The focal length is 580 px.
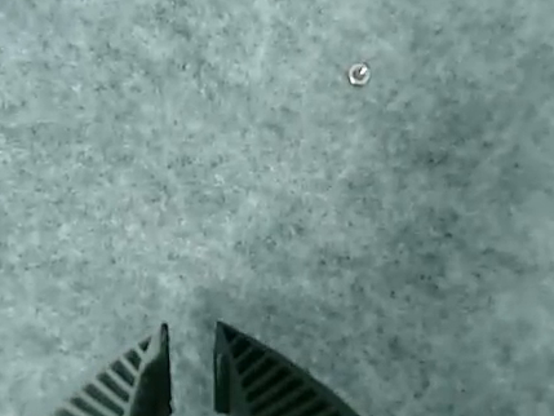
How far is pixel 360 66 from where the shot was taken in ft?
0.51

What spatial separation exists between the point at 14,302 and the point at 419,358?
0.339ft

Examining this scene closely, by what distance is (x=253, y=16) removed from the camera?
0.15 m

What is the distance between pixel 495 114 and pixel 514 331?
2.27 inches

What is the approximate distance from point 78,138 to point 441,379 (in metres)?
0.11

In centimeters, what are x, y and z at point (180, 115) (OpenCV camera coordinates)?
(-2.4, -2.3, 14.7)

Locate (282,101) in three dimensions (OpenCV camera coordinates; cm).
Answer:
(0.1, -2.7, 15.2)

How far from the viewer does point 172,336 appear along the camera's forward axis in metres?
0.14

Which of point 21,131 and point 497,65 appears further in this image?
point 497,65

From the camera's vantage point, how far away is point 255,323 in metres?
0.15

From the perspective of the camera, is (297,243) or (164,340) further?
(297,243)

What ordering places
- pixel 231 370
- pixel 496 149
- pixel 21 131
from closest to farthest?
pixel 231 370 → pixel 21 131 → pixel 496 149

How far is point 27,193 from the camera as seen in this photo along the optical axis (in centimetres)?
14.0

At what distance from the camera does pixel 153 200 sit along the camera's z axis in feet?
0.47

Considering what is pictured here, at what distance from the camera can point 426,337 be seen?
0.15 m

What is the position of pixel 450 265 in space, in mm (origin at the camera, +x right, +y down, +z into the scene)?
(45, 15, 157)

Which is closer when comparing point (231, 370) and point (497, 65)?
point (231, 370)

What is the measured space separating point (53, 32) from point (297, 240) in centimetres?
8.0

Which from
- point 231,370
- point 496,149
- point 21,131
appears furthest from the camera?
point 496,149

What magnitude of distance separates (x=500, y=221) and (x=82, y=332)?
0.368 ft

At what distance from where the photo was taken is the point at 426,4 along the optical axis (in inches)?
6.31

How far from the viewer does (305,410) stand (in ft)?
0.32

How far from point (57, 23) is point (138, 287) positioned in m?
0.07
